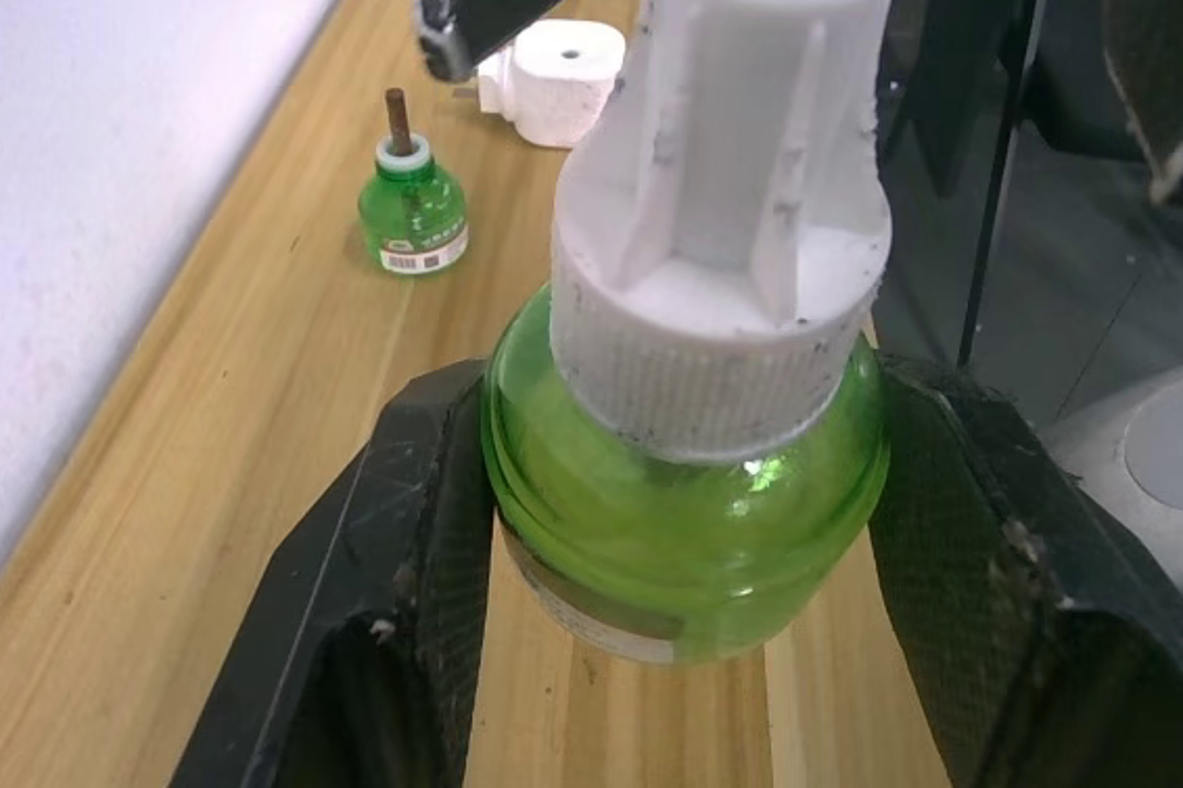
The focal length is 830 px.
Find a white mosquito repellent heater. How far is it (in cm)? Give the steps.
Position in the image: (554, 80)
Endpoints: (515, 128), (585, 22)
Span in the image = sqrt((585 - 515)^2 + (128 - 22)^2) = 127 px
Actual span ≈ 6.3 cm
Depth = focal length * actual span / span in the image = 830 * 6.3 / 127 = 41.2 cm
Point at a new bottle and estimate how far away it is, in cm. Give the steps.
Position in the image: (682, 485)
Endpoints: (552, 269), (880, 272)
Span in the image = sqrt((880 - 552)^2 + (272 - 269)^2) = 328 px
Actual span ≈ 2.5 cm
Depth = focal length * actual span / span in the image = 830 * 2.5 / 328 = 6.3 cm
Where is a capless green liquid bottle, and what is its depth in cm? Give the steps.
Position in the image: (412, 203)
Endpoints: (361, 188), (450, 175)
Span in the image = sqrt((450 - 361)^2 + (188 - 175)^2) = 90 px
Actual span ≈ 3.6 cm
Depth = focal length * actual span / span in the image = 830 * 3.6 / 90 = 33.2 cm
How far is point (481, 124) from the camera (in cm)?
43.6
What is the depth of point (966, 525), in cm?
6.7
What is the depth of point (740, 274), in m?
0.06
